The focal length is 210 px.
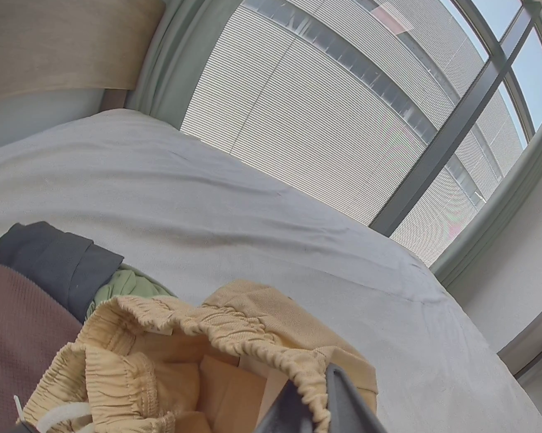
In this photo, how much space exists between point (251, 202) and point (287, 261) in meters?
0.240

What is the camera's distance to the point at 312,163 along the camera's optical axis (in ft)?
3.938

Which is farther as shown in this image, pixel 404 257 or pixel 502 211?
pixel 502 211

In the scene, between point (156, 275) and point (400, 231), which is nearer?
point (156, 275)

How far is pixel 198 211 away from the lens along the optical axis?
436 mm

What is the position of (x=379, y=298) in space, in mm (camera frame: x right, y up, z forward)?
(280, -210, 484)

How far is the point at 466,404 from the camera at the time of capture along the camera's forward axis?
22.7 cm

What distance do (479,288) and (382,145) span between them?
63.12 inches

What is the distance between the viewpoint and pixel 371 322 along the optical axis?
376 millimetres

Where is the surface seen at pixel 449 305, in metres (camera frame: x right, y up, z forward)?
(0.878, -0.422, 0.769)

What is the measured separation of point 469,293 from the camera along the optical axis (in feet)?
4.467

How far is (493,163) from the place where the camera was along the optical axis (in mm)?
1142

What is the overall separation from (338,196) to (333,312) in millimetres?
1048

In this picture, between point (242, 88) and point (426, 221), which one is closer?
point (242, 88)

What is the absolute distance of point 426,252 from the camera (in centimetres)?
146.2

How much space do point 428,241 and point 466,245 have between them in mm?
375

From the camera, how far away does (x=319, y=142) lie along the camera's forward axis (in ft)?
3.778

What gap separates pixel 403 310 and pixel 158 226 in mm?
622

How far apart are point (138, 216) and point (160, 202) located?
0.072m

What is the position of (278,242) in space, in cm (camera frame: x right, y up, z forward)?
(1.5, -5.8, 48.5)

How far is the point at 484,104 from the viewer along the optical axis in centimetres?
91.9
